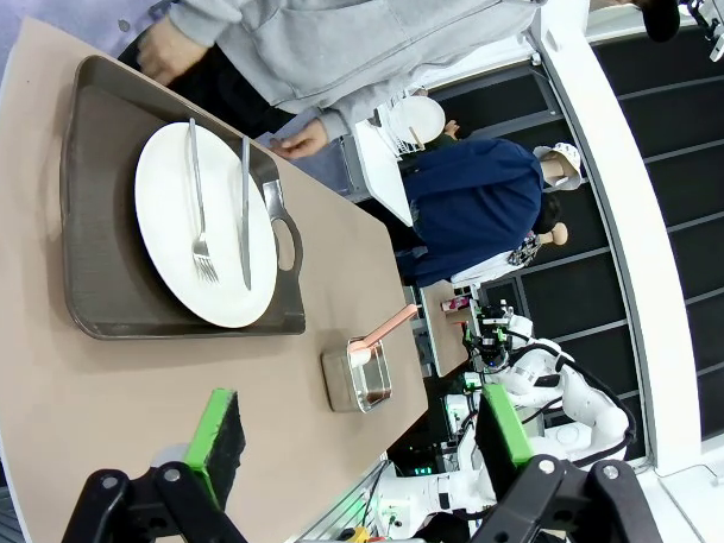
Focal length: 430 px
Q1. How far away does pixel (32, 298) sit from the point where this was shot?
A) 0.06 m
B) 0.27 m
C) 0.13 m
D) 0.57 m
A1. B

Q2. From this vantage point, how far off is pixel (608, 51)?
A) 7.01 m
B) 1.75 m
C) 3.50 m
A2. C

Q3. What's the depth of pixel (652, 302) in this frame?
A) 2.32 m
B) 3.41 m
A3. B

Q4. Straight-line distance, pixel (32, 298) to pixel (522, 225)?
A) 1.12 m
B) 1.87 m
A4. B

